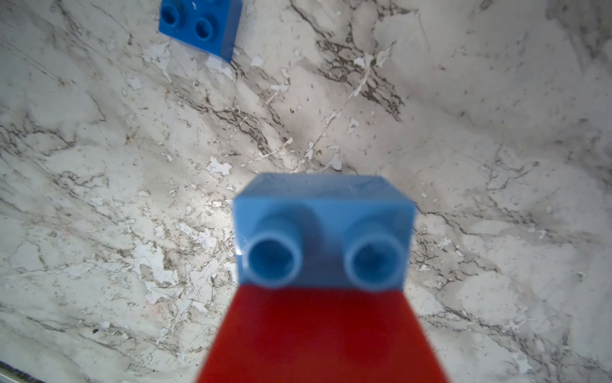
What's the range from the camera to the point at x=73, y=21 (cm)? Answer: around 12.2 centimetres
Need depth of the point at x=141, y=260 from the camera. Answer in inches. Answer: around 6.6 inches
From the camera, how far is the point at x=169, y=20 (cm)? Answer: around 10.7 centimetres
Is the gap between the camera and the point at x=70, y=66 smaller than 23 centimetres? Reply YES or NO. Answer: YES
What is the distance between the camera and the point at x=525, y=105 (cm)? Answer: around 14.3 centimetres
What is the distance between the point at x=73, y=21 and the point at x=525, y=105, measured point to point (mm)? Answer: around 283 millimetres
